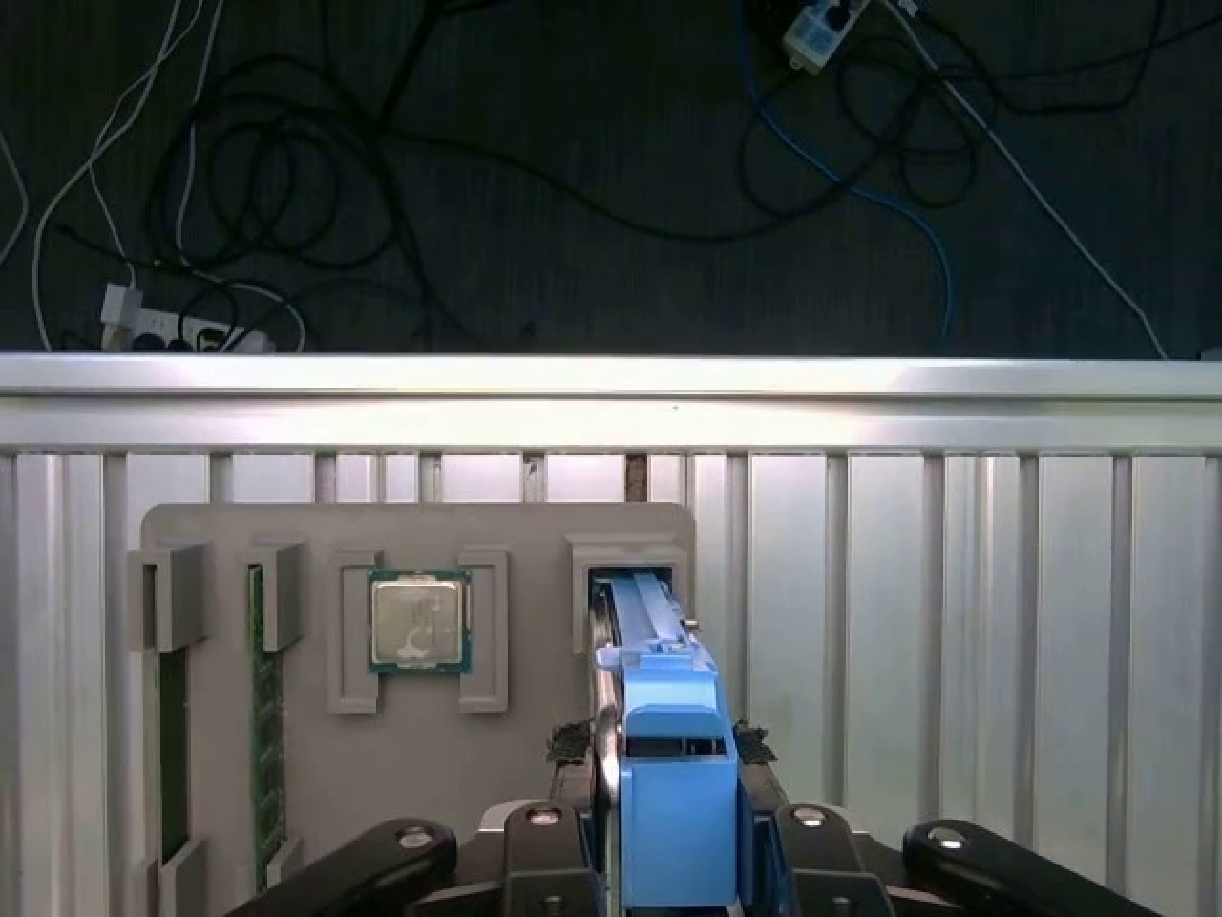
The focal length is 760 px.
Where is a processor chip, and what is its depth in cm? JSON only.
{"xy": [419, 621], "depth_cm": 27.1}
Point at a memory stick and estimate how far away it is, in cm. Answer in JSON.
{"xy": [268, 707], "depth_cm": 26.5}
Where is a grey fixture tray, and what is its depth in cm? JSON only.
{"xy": [497, 767], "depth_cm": 28.5}
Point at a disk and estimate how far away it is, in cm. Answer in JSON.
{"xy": [657, 767], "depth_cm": 13.0}
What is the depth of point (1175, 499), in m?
0.305
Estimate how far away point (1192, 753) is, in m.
0.308
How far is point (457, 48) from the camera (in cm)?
108.6
